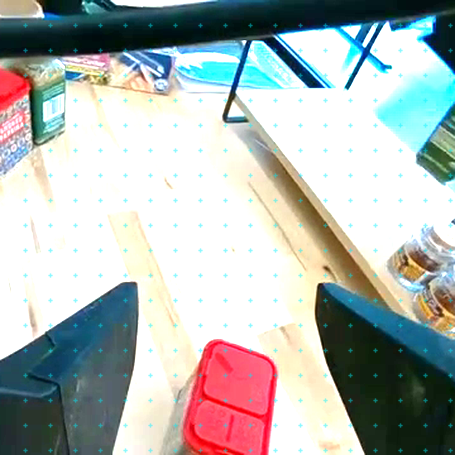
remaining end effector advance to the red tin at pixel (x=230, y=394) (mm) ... 87
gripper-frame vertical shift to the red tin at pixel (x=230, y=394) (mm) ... down by 113
